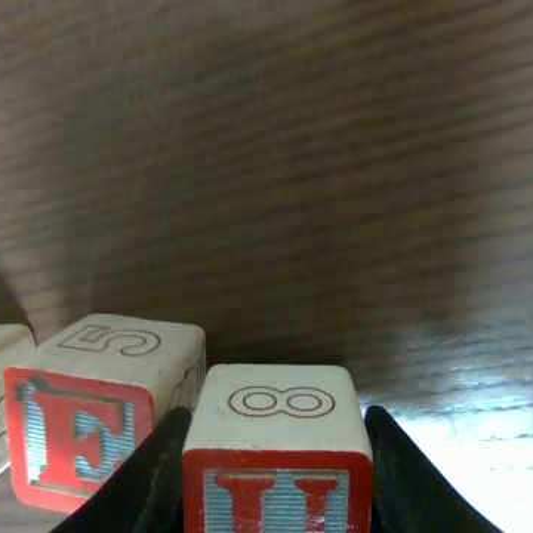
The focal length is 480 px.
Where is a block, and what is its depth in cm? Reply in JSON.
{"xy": [276, 450], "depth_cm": 7.2}
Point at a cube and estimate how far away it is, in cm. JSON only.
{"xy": [114, 370], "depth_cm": 9.1}
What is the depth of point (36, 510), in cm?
13.3
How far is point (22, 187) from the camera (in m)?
0.112
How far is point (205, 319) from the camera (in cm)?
11.1
